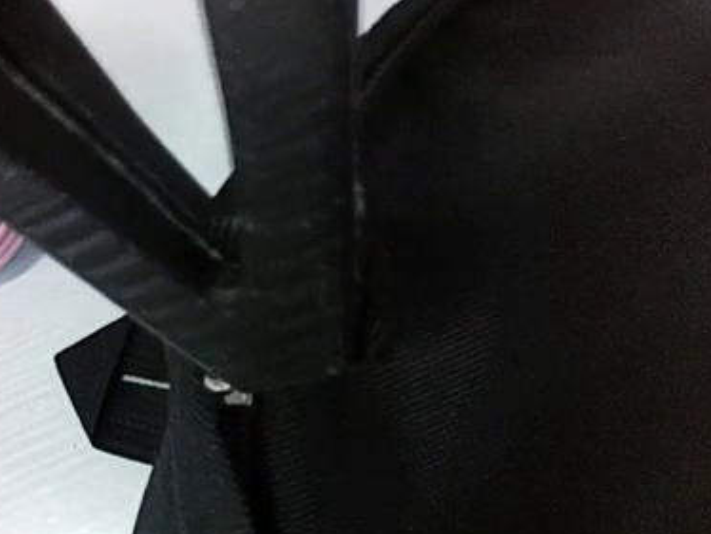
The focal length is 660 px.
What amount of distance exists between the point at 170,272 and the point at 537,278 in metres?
0.086

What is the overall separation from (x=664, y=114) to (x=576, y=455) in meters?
0.090

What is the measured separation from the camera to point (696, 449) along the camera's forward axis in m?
0.111

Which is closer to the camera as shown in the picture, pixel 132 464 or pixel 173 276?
pixel 173 276

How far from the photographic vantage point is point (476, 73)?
0.509ft

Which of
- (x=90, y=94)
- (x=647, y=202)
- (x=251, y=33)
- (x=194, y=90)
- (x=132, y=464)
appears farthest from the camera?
(x=194, y=90)

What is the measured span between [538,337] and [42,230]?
0.307 ft

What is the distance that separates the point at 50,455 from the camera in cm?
20.4

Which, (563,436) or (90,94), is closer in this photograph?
(90,94)

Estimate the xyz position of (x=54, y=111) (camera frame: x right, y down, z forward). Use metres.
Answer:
(-0.031, -0.017, 0.062)

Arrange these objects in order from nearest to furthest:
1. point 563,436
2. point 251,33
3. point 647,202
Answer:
point 251,33
point 563,436
point 647,202

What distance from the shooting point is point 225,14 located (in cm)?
4.4

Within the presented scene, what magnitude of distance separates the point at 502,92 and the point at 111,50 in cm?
18.5

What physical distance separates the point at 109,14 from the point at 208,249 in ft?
0.814

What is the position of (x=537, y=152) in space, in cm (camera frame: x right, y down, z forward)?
(4.1, -2.6, 14.4)

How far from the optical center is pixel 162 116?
0.253 metres

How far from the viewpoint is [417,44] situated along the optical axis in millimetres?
156

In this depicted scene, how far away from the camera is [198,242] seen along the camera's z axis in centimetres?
6.9

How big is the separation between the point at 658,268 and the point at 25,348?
0.669ft

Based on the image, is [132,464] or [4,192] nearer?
[4,192]

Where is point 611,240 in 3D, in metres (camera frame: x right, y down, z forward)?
(0.054, -0.006, 0.133)

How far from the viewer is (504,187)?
139mm

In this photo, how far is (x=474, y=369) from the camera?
0.119m
